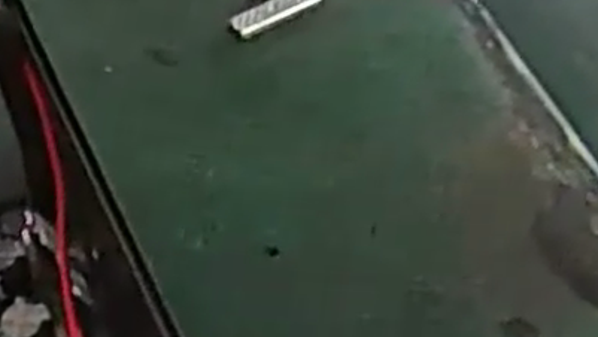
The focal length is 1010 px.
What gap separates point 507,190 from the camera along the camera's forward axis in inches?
11.12

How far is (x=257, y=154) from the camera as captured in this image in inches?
11.40

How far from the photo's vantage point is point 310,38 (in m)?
0.319

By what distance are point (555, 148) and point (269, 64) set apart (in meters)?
0.086

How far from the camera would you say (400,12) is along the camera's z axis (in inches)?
12.83

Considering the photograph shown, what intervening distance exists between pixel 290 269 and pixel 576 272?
72 millimetres

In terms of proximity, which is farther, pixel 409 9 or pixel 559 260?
pixel 409 9

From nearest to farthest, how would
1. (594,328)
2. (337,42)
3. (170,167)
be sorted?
(594,328) → (170,167) → (337,42)

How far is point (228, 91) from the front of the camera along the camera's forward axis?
0.995 feet

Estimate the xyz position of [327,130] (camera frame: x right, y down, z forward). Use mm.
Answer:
(8, -11, 296)

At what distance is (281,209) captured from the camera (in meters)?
0.278

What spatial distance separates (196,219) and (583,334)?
10.2cm

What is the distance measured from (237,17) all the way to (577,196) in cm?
11.4

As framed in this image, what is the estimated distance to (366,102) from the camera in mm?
303

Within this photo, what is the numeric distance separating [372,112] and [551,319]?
0.259 ft

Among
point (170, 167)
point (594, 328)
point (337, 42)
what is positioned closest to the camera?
point (594, 328)

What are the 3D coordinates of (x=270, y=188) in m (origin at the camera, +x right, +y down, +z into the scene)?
(-0.008, 0.006, 0.283)

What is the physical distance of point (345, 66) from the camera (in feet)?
1.020

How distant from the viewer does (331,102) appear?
0.993 ft

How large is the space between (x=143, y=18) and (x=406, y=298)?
0.125 m

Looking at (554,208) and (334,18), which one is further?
(334,18)

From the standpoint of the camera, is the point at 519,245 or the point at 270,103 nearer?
the point at 519,245

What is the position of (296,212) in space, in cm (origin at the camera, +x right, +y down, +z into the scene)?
(-0.1, 1.2, 27.8)
